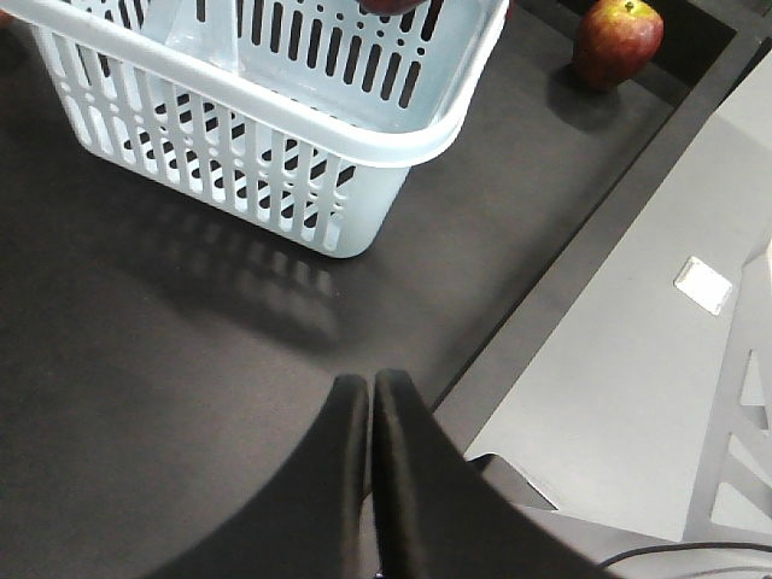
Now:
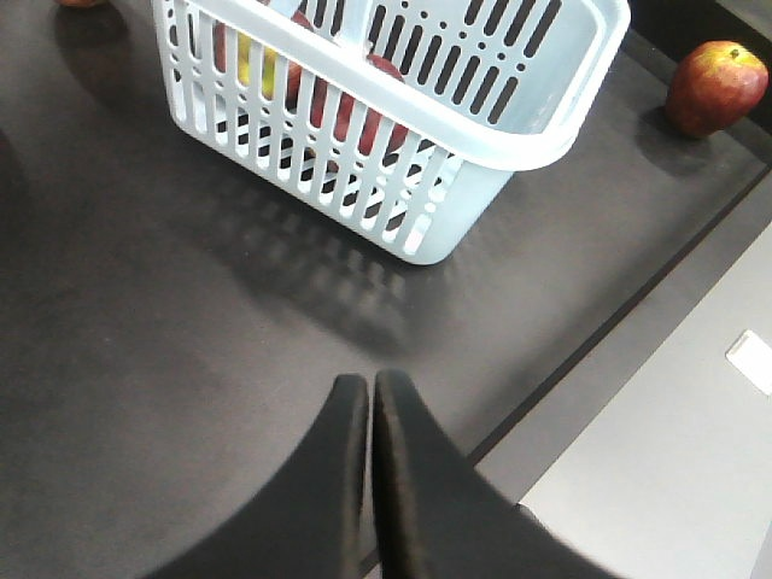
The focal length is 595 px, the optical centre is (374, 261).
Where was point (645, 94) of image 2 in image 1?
[553, 53]
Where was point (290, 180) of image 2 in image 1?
[203, 190]
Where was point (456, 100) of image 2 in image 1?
[366, 88]
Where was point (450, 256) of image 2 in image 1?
[371, 245]
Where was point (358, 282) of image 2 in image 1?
[285, 284]
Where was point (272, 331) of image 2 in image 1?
[204, 343]
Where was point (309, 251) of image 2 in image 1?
[234, 258]
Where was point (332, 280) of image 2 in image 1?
[259, 285]
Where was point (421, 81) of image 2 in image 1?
[329, 73]
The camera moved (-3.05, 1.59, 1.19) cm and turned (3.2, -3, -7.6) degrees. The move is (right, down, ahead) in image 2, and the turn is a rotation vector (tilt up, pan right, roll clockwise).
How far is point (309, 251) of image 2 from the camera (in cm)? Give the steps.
Match in image 1: (234, 258)
Lens distortion: small
With the camera's turn undone = (234, 258) rotated by (-3.2, 3, 7.6) degrees = (266, 275)
Shift in x = 266 − 309 = -43 px
Pixels from centre = 266 − 374 = -108 px
Depth = (focal length × move right − pixels from centre × move ahead) / shift = (595 × (-3.05) − (-108) × 1.19) / (-43) = (-1814.75 − (-128.52)) / (-43) = -1686.23 / (-43) = 39.2 cm
